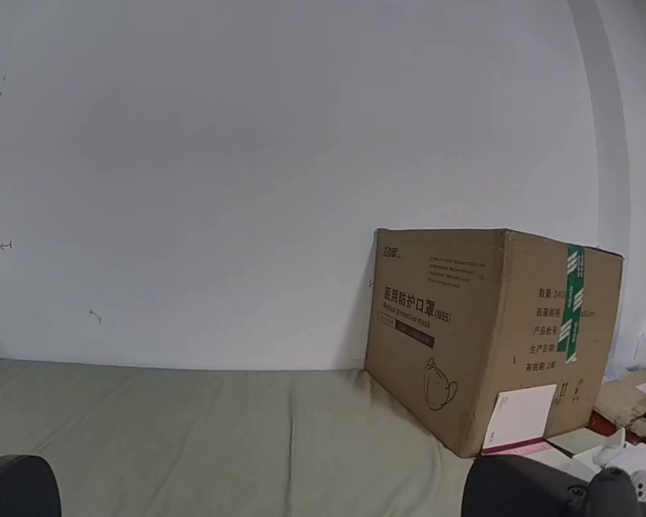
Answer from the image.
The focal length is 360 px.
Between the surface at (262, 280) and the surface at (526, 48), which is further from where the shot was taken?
The surface at (526, 48).
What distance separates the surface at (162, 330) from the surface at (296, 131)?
About 77.8 centimeters.
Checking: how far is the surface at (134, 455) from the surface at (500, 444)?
About 80.2 centimeters.
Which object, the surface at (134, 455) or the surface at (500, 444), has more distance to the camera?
The surface at (500, 444).
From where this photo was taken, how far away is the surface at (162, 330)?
About 105.1 centimeters.
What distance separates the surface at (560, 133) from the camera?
About 147.9 centimeters.
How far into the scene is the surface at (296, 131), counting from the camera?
About 114.2 centimeters.
